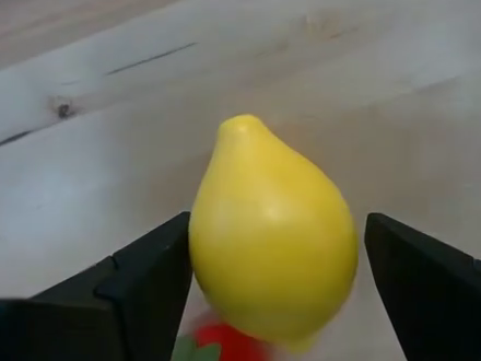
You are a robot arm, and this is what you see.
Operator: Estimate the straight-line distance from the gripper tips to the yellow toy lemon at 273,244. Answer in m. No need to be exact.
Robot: 0.03 meters
